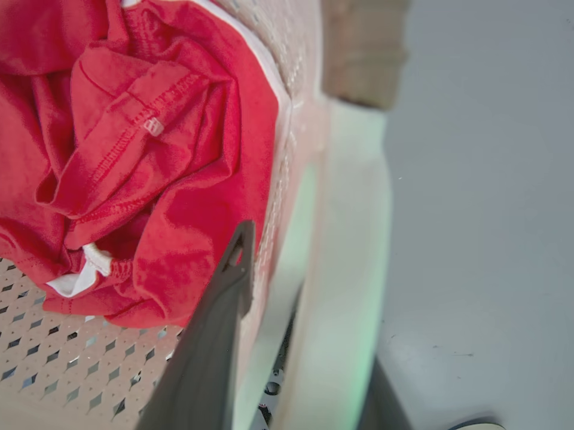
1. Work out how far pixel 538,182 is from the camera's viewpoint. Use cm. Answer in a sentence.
Its depth is about 45 cm.
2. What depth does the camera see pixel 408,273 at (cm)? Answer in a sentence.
It's about 49 cm away.
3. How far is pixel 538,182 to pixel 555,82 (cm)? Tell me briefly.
About 14 cm, straight-line.
